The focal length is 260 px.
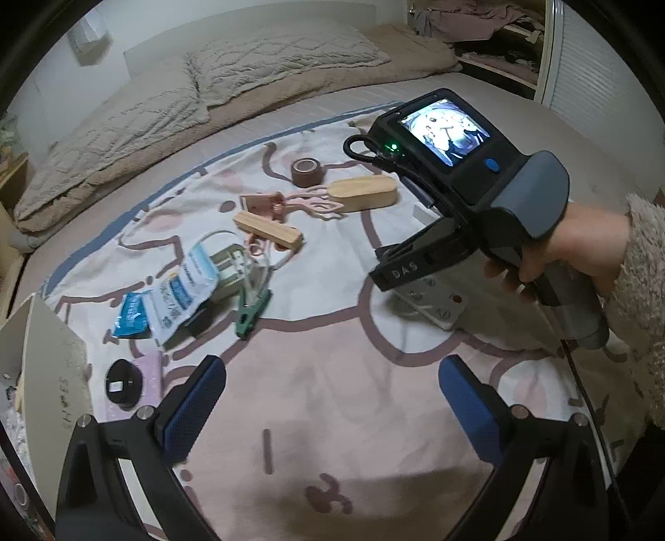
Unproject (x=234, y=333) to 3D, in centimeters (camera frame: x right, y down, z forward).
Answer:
(-8.6, 4.4, 21.7)

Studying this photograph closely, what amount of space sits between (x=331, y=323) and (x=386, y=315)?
48mm

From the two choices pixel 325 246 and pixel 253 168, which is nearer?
pixel 325 246

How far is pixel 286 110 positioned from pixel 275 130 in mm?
154

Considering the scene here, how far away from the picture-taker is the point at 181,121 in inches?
19.22

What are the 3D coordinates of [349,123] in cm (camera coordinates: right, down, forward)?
(3.5, -28.4, 38.4)

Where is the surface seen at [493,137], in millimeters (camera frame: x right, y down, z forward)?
(106, -96, 121)

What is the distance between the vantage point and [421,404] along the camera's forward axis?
0.168 metres

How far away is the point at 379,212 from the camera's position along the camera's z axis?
0.289 metres

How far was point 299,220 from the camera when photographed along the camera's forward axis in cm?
28.7

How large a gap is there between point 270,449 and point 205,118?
2.363 ft

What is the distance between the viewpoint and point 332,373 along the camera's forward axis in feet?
0.625

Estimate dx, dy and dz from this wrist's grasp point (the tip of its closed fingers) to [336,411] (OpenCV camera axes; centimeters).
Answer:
(0.5, 5.8, 4.2)

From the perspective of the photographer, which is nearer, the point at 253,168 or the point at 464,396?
the point at 464,396

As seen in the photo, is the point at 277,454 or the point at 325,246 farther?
the point at 325,246

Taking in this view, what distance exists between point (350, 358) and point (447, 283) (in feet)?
0.374

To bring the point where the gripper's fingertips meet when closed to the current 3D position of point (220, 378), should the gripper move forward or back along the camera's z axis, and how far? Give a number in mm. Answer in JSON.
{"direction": "back", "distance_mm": 31}

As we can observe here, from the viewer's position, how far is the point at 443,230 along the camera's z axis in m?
0.140

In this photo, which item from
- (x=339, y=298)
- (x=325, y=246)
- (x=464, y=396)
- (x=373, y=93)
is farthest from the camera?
(x=373, y=93)

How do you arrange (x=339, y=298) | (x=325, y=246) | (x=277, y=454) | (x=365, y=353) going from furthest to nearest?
(x=325, y=246), (x=339, y=298), (x=365, y=353), (x=277, y=454)

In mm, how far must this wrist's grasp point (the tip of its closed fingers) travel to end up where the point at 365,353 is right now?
75

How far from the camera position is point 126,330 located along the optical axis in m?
0.215

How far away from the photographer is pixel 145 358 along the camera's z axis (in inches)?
8.08

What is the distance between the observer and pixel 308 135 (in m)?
0.357

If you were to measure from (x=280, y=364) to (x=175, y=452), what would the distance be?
0.459ft

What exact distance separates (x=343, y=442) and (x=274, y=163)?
357 millimetres

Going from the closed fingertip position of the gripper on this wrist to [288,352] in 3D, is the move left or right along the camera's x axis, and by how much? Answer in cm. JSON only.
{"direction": "left", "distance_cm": 3.4}
